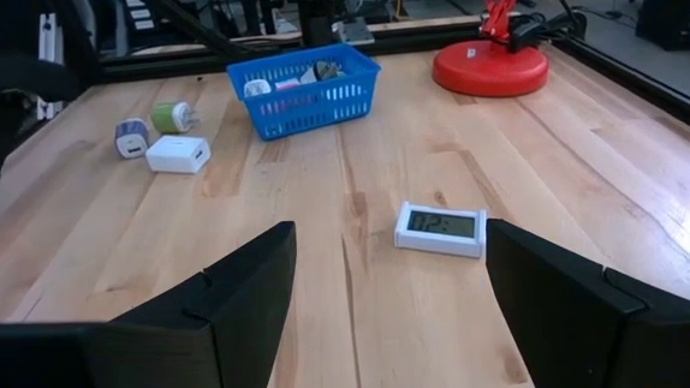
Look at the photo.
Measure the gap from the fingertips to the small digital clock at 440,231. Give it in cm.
17.4 cm.
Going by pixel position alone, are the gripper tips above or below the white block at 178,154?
Below.
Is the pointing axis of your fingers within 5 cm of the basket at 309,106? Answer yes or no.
No.
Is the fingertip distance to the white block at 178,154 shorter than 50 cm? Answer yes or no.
Yes.
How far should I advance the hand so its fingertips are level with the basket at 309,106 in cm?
31.4 cm.
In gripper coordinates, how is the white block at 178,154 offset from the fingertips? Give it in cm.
Left 18.5 cm, down 5.7 cm, forward 25.8 cm.
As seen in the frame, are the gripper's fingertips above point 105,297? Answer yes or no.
Yes.
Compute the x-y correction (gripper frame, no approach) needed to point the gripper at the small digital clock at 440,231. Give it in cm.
Right 4.5 cm, down 7.9 cm.
